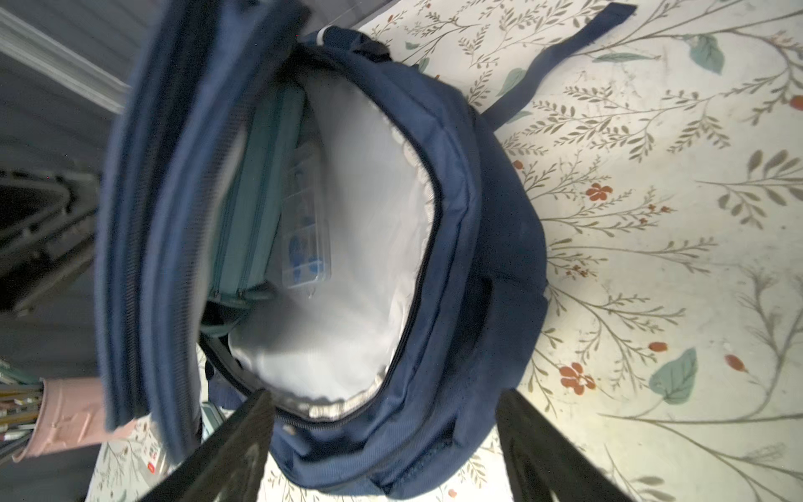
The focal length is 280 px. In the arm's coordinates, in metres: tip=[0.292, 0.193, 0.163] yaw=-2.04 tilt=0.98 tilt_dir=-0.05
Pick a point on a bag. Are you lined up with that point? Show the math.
Bag: pixel (389, 340)
Spot straight below the gripper: (463, 389)
Offset right in the image ≈ -0.038 m
Offset up in the image ≈ 0.026 m
Image right, in the arm's axes = (cos(yaw), sin(yaw)) = (cos(-2.04), sin(-2.04)) = (-0.452, -0.892)
Image up, in the arm's axes = (-sin(yaw), cos(yaw)) = (0.892, -0.452)
Move = offset right × image right + offset up × image up = -0.038 × (-0.452, -0.892) + 0.026 × (0.892, -0.452) = (0.040, 0.022) m
Target = tip + move = (0.292, 0.193) + (0.040, 0.022) = (0.332, 0.215) m
Distance to move = √(0.040² + 0.022²) = 0.046 m
Lined up (within 0.02 m)? 0.046 ≥ 0.02, so no
